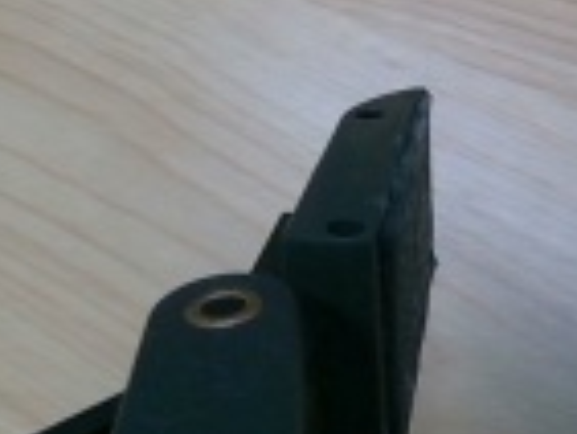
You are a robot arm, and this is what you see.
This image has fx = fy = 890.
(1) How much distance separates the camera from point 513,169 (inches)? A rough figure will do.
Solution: 5 inches
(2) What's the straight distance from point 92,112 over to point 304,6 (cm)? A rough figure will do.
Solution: 4 centimeters
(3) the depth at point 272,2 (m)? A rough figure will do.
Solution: 0.16 meters
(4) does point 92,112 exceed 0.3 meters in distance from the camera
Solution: no
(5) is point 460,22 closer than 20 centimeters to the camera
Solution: yes
